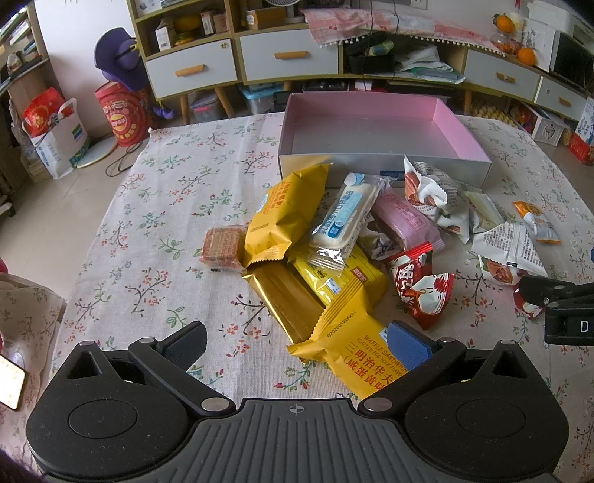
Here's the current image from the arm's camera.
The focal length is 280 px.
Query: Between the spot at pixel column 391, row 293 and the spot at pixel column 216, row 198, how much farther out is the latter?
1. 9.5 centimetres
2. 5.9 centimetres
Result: 1
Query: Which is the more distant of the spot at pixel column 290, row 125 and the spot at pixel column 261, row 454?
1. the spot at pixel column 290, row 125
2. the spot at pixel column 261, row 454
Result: 1
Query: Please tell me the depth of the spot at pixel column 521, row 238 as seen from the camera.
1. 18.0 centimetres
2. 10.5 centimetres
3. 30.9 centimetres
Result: 1
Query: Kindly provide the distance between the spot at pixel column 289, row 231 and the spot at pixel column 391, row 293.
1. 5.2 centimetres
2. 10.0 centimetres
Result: 2
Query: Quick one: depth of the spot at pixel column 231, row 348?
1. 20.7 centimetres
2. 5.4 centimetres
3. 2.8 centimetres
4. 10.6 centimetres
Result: 1
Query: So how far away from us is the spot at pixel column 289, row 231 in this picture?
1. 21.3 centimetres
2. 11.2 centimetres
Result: 1
